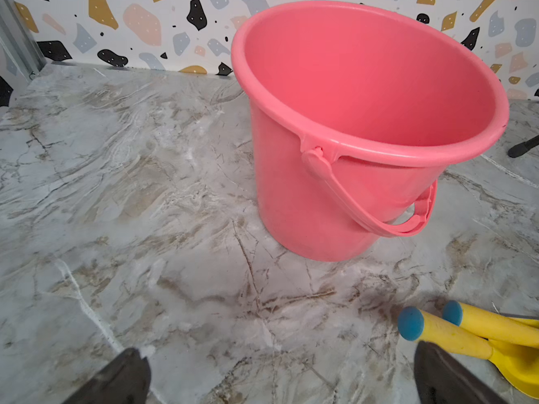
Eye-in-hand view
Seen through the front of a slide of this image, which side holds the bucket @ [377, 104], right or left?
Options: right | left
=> right
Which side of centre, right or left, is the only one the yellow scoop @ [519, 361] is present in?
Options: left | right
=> right
